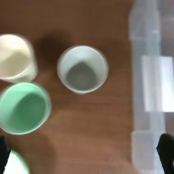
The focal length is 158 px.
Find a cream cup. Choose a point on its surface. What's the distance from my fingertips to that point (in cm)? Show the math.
Where the fingertips would meet: at (83, 142), depth ≈ 9.5 cm
Cream cup: at (8, 57), depth ≈ 30.3 cm
Forward = object depth - fingertip depth = 30.3 - 9.5 = 20.8 cm
Right of the fingertips ≈ -14.6 cm
Down from the fingertips ≈ -9.2 cm
Total distance = sqrt(forward^2 + right^2 + down^2) = sqrt(20.8^2 + (-14.6)^2 + (-9.2)^2) = 27.0 cm
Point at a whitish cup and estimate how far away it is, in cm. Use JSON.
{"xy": [82, 68], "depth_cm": 33.4}
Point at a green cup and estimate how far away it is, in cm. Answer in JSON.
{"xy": [22, 107], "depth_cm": 30.9}
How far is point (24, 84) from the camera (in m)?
0.24
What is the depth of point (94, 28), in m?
0.36
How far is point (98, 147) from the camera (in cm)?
31.1
